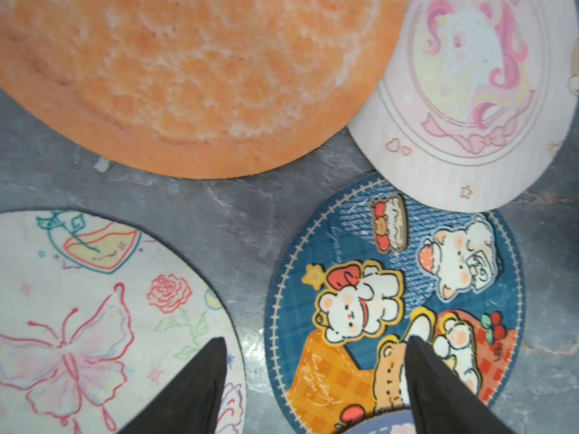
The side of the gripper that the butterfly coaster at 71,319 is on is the left.
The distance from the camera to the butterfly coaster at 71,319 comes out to 12 cm.
